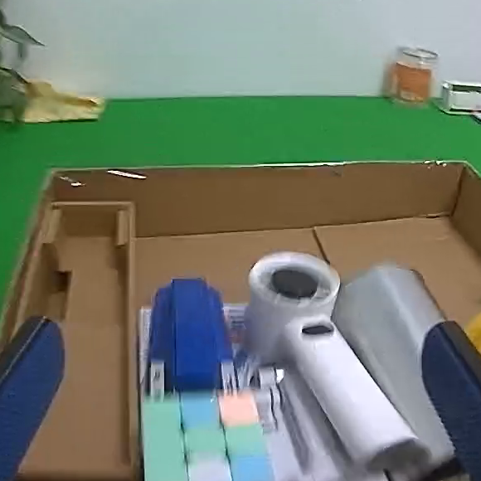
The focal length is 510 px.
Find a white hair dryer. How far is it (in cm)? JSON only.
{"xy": [321, 361], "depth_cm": 26.6}
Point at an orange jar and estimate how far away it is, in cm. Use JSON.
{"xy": [414, 75], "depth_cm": 87.8}
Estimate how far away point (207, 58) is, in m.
0.862
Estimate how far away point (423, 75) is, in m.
0.877
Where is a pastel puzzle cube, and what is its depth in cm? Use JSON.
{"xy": [209, 461], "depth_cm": 18.6}
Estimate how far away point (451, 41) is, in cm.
92.0
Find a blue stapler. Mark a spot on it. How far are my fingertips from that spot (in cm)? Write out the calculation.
Where the fingertips would meet: at (239, 309), depth: about 13.1 cm
Blue stapler: at (192, 337), depth: about 28.5 cm
Forward = object depth - fingertip depth = 28.5 - 13.1 = 15.4 cm
Right of the fingertips: about -2.7 cm
Down from the fingertips: about 5.8 cm
Straight-line distance = sqrt(forward^2 + right^2 + down^2) = sqrt(15.4^2 + (-2.7)^2 + 5.8^2) = 16.7 cm
